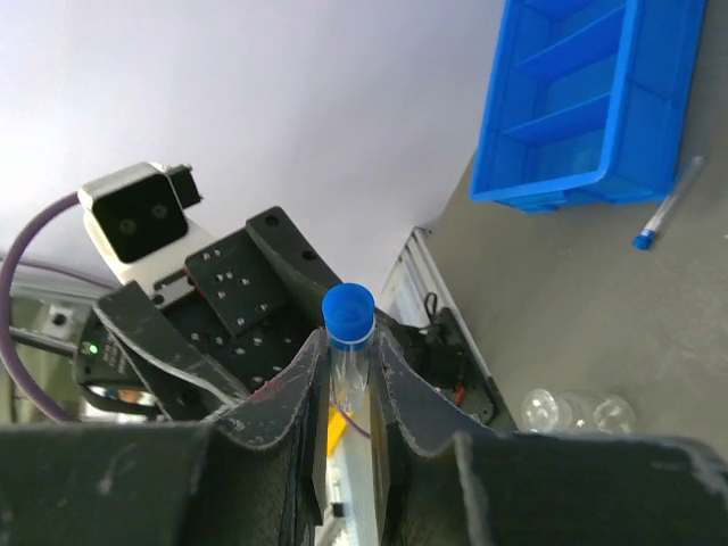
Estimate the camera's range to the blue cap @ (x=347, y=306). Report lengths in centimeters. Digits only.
11
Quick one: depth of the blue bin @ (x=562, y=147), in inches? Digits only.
20
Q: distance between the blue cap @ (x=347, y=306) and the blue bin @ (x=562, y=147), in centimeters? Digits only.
50
